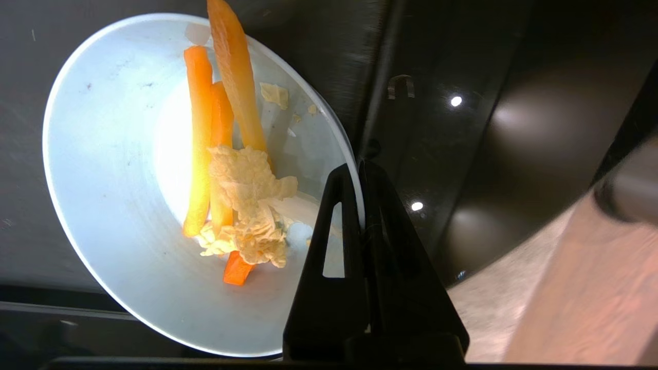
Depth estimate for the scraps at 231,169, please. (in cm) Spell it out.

Thirteen centimetres.

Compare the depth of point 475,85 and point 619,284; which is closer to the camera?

Point 475,85.

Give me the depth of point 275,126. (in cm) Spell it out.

Fifteen centimetres.

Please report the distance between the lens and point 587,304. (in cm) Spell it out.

Eighty-two centimetres.

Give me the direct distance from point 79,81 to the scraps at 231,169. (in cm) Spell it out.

Six centimetres.

